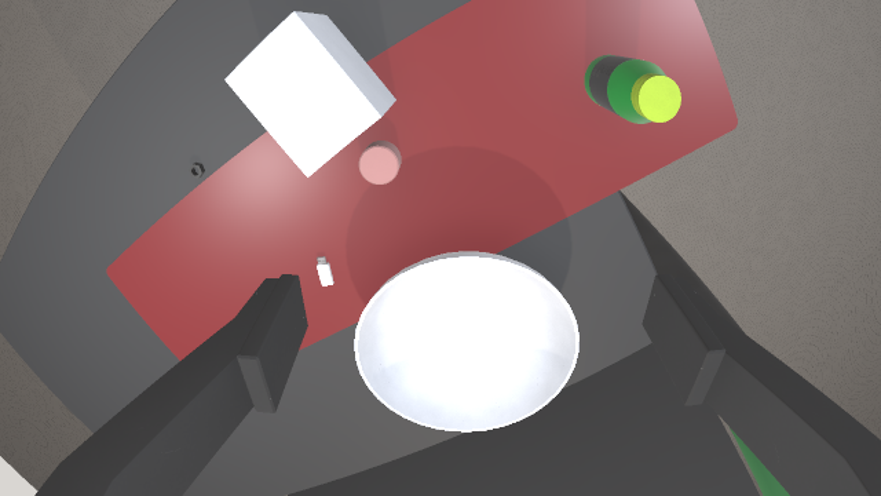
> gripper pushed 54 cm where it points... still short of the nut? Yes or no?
No
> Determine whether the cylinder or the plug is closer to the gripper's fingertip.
The cylinder
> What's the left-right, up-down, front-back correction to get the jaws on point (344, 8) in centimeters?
9 cm left / 8 cm up / 27 cm forward
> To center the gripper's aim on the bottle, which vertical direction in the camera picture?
Up
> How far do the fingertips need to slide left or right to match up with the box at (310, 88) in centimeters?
9 cm left
